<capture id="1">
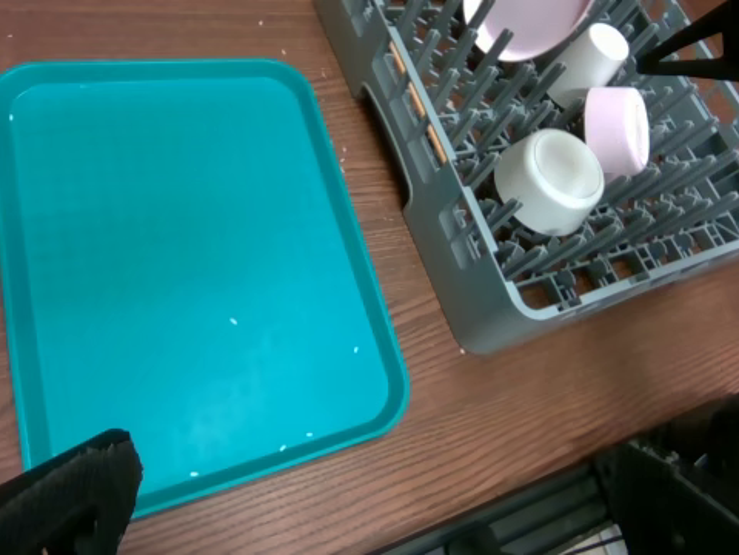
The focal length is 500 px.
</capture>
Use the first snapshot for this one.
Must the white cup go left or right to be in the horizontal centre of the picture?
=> left
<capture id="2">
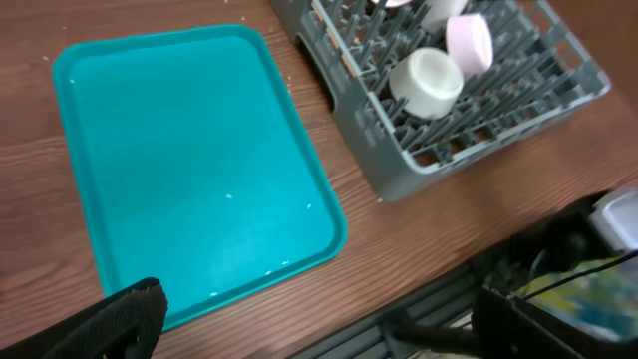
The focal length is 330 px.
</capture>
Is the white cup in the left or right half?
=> right
